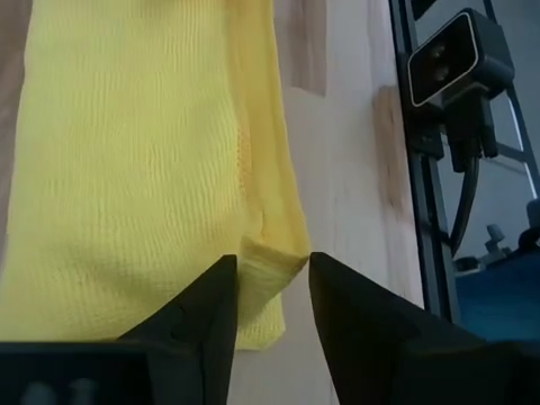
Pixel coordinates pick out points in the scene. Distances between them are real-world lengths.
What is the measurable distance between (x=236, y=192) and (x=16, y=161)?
3.35 inches

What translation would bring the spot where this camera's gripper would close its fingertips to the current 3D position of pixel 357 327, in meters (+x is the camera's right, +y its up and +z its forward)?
(0.017, -0.005, -0.036)

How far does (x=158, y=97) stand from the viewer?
0.150 m

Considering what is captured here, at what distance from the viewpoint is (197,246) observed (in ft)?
0.415

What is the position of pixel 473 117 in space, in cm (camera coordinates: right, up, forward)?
(10.8, 4.6, 20.4)

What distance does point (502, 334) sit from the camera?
211mm

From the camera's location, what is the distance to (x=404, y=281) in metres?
0.186

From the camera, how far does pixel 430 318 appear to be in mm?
67

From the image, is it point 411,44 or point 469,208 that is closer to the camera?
point 469,208

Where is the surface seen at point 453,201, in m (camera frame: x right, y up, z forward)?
(0.107, 0.000, 0.223)

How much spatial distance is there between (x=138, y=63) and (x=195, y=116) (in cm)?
3.6

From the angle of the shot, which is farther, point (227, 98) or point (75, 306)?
point (227, 98)

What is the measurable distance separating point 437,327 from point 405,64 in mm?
233

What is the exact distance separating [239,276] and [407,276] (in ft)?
0.383

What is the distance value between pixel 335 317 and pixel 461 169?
6.30 inches

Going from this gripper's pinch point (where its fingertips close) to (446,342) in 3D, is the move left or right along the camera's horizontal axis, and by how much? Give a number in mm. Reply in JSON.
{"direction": "right", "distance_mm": 27}

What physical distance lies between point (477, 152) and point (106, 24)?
0.640 feet

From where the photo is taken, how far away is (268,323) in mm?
140

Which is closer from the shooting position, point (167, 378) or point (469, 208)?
point (167, 378)

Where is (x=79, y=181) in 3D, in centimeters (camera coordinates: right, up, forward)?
(-6.9, 0.8, 12.6)

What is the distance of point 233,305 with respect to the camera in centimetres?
8.7

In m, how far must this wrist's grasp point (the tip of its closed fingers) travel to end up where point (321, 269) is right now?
0.020

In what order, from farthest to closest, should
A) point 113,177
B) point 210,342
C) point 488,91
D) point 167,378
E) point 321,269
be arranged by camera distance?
point 488,91 > point 113,177 > point 321,269 > point 210,342 > point 167,378

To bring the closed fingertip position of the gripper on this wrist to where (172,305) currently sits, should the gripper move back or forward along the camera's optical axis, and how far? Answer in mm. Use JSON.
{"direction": "back", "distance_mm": 40}

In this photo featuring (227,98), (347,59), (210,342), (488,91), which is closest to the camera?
(210,342)

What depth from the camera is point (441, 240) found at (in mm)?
208

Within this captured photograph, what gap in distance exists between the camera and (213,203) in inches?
5.23
